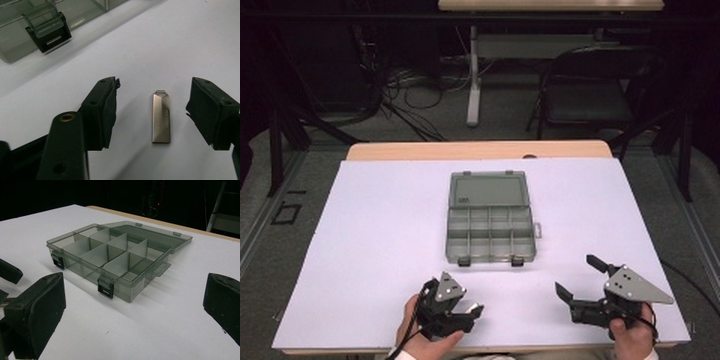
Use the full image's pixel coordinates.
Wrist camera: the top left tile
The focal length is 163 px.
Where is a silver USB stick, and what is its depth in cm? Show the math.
Location: (161, 116)
Edges: (161, 90), (161, 143)
Size in the image = 143 - 90 = 53 px
Real size ≈ 3.9 cm
Distance = focal length × real size / size in the image = 163 × 3.9 / 53 = 12.0 cm
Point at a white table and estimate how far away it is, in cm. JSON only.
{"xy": [217, 45], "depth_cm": 15.9}
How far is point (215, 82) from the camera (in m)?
0.140
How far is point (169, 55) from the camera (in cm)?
14.7
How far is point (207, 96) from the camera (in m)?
0.080
